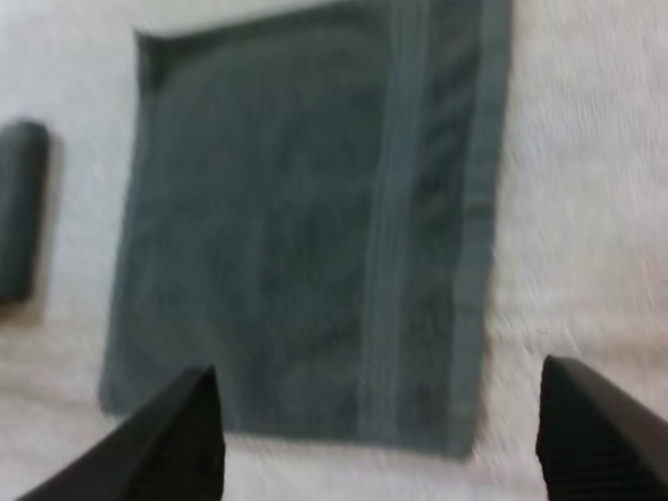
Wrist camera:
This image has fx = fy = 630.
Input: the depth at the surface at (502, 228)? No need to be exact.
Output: ~34 centimetres.
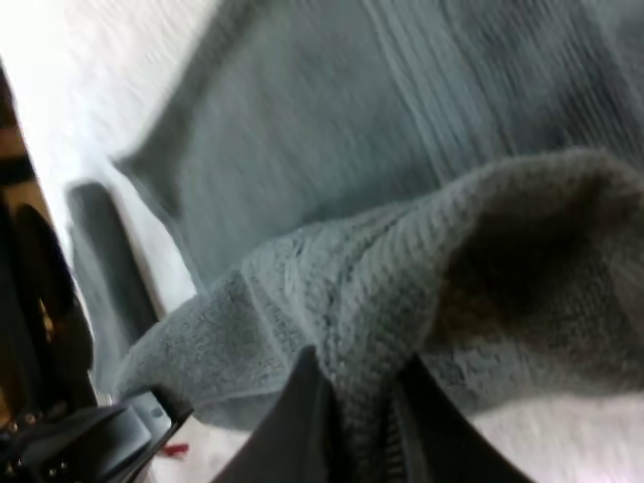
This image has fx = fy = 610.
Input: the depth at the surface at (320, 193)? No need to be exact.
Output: ~24 centimetres.
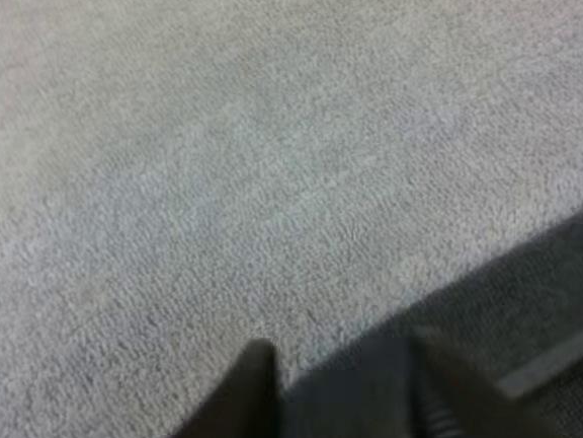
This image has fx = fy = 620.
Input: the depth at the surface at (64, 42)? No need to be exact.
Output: ~36 centimetres.
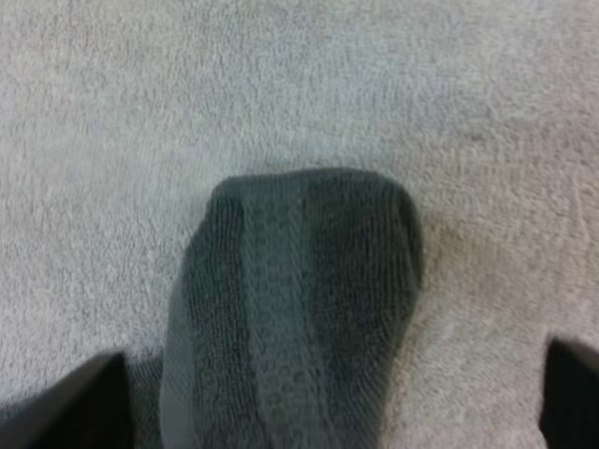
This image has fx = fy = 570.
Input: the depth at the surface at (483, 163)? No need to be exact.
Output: ~23 centimetres.
